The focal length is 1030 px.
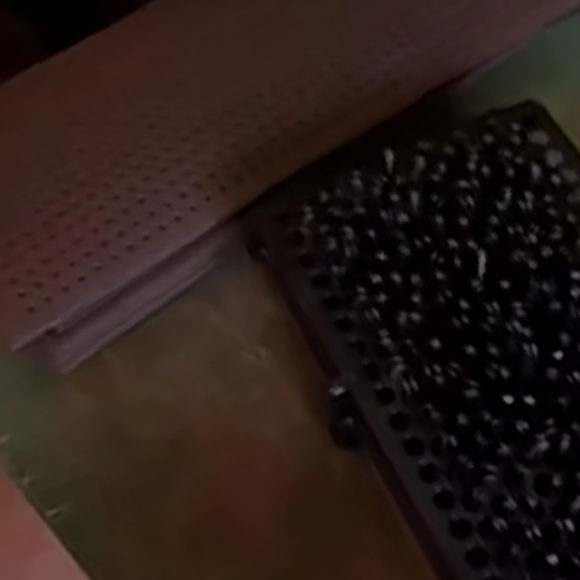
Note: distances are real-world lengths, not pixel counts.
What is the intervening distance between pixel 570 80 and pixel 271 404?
25.9 cm

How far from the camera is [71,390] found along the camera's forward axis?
0.48 metres

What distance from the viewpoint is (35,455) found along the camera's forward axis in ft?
1.54

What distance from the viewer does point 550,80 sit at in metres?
0.58

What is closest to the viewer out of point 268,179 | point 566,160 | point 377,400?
point 377,400

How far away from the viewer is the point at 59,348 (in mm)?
480

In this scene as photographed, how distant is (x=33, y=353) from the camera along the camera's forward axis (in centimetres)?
47.7

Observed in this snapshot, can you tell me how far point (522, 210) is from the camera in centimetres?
42.5

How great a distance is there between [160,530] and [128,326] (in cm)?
9.9

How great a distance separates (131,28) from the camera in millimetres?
562

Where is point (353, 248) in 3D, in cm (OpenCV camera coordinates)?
(2.7, -1.7, 42.5)

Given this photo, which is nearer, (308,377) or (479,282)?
(479,282)

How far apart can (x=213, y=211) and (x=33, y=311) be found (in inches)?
3.76

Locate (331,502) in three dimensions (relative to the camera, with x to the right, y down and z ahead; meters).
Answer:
(0.019, 0.095, 0.459)

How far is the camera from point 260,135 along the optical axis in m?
0.51

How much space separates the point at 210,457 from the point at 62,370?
0.08 meters

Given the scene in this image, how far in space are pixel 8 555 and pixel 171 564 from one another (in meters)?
0.66

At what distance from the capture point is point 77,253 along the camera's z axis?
0.49 meters

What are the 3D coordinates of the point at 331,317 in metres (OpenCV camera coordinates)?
(0.017, 0.011, 0.422)

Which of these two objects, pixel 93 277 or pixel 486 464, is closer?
pixel 486 464

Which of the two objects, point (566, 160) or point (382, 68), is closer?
point (566, 160)

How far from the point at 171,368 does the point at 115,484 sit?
61mm

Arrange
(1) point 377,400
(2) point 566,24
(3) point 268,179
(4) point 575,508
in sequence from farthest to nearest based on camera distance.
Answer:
(2) point 566,24 → (3) point 268,179 → (1) point 377,400 → (4) point 575,508
